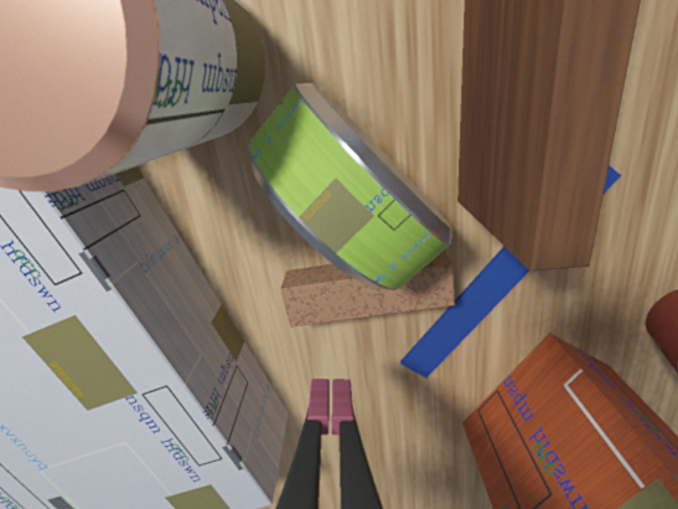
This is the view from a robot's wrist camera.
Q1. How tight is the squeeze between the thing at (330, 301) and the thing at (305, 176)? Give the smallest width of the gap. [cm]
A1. roughly 0.9 cm

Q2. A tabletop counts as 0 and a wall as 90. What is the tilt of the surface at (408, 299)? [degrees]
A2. roughly 0 degrees

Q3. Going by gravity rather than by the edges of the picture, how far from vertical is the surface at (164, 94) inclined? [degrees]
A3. roughly 0 degrees

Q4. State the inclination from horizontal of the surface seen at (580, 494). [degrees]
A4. roughly 90 degrees

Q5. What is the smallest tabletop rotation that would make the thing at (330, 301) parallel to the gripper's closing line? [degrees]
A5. roughly 10 degrees

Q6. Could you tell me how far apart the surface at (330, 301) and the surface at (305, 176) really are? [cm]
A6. roughly 9.2 cm

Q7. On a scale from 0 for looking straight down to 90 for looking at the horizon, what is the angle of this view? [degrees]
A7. roughly 22 degrees

